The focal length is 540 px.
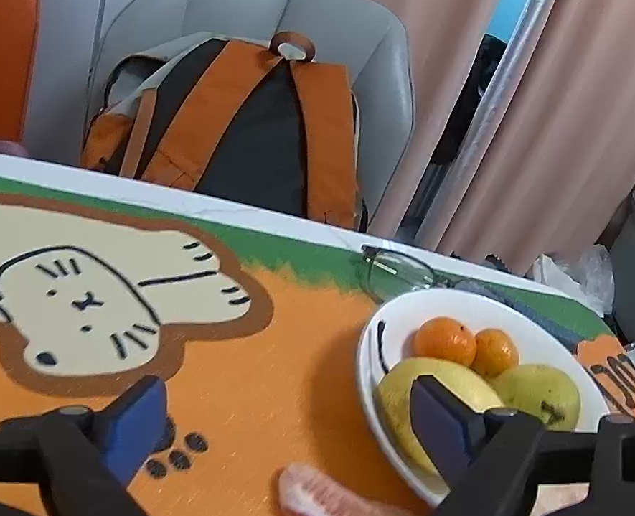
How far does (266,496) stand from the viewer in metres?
0.259

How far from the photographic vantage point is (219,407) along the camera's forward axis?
0.296 metres

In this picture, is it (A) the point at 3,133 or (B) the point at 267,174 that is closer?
(B) the point at 267,174

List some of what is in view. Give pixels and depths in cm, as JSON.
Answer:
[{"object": "plate", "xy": [371, 354], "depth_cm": 31.5}]

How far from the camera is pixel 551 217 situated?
186.6 centimetres

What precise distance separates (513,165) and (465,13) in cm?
55.1

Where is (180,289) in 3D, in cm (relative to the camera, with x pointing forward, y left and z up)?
(35.9, 9.4, -2.2)

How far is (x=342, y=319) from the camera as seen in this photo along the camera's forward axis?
393 mm

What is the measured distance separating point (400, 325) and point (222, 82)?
0.448 m

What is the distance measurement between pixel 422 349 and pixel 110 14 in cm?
85.5

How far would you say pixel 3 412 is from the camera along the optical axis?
0.781 feet

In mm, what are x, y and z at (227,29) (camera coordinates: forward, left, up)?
(737, 131, 341)

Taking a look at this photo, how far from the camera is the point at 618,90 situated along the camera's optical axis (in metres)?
1.552

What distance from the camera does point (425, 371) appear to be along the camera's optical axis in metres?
0.285

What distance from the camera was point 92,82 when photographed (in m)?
0.691

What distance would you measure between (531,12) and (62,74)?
1.288 metres

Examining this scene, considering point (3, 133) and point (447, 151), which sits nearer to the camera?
point (3, 133)

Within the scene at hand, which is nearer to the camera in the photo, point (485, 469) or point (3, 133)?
point (485, 469)
